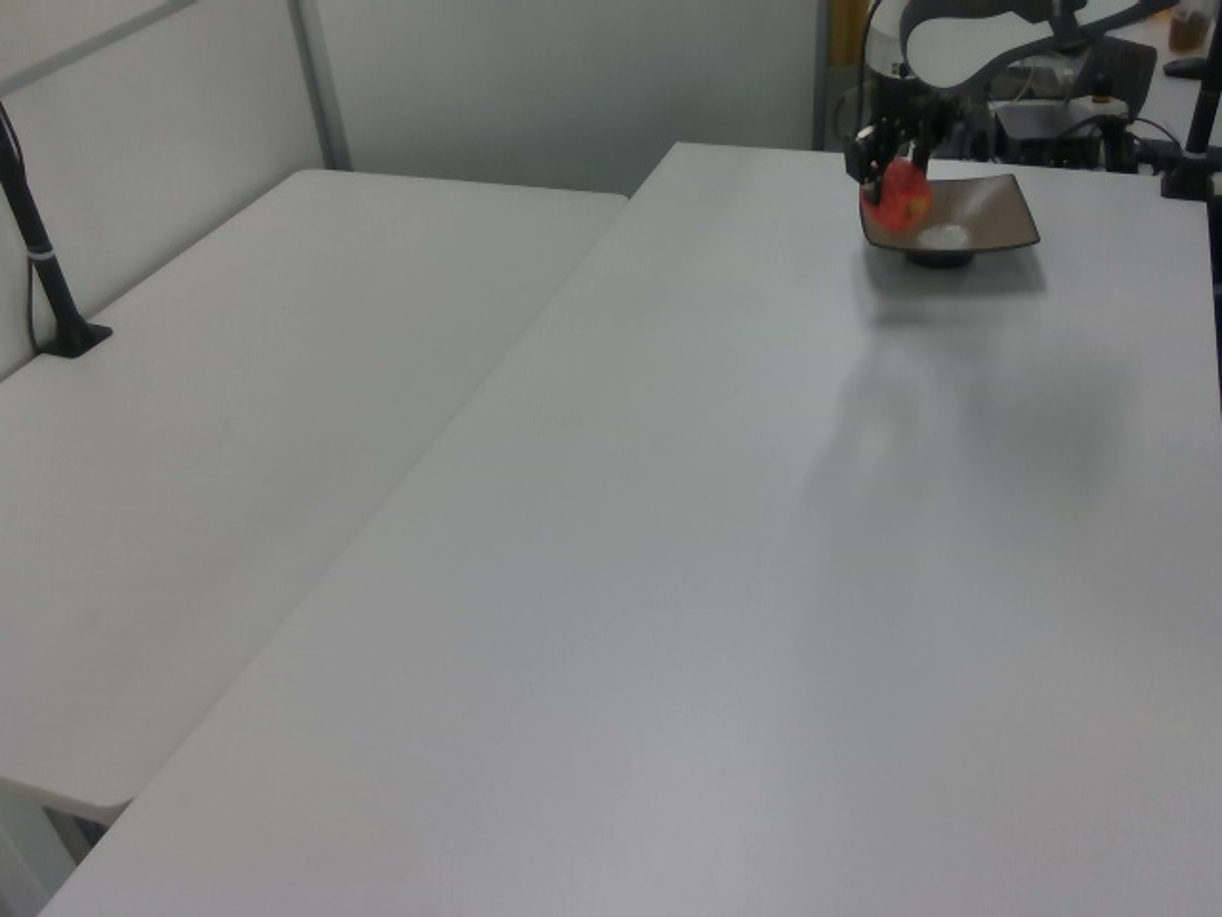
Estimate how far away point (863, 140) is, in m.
1.265
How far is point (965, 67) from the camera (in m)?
1.040
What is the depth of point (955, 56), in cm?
103.5
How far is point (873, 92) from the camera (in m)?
1.246
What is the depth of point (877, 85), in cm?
123.3
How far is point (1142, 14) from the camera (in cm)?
94.0
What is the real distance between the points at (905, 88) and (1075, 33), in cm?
25.2
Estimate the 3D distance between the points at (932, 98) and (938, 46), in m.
0.200
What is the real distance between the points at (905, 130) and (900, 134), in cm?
0.8
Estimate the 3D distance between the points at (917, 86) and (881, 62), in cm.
4.8
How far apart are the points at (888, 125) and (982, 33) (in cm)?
25.2
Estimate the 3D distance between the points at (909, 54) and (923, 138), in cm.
24.7
